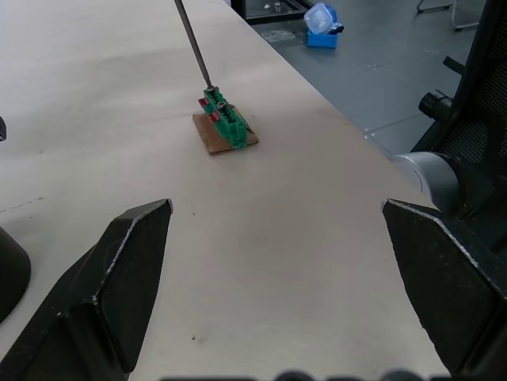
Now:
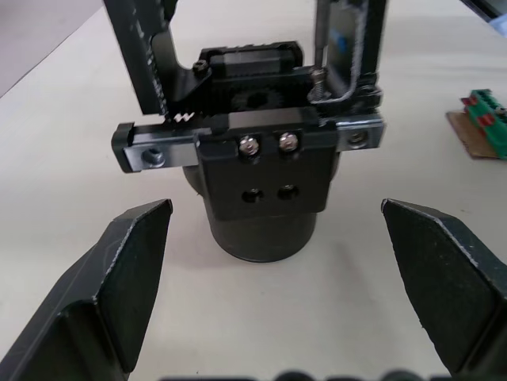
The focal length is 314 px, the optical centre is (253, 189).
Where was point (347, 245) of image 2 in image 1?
hidden
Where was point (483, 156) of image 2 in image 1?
[219, 151]
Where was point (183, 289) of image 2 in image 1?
out of view
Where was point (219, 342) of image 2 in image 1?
out of view
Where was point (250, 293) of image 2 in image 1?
out of view
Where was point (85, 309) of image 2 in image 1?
on the gripper
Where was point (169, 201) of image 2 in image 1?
on the gripper
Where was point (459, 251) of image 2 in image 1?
on the gripper
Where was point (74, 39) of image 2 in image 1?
out of view
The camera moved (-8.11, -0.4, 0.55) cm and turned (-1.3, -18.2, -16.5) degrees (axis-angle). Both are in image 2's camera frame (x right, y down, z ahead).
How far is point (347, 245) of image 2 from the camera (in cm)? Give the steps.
Same point in image 1: hidden, so can't triangulate
Depth by eye: about 13.5 cm
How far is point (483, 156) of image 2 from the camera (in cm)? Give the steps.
Same point in image 1: (219, 151)
Lens distortion: small
With the camera's turn undone = (219, 151) rotated by (1.3, 18.2, 16.5) degrees = (332, 149)
Disparity in x = 332 - 483 = -151 px
Pixels from centre = 332 - 253 = 79 px
Depth = (focal length * move right - pixels from centre * move ahead) / disparity = (314 * (-8.11) - 79 * 0.55) / (-151) = (-2546.54 - 43.45) / (-151) = -2589.99 / (-151) = 17.2 cm
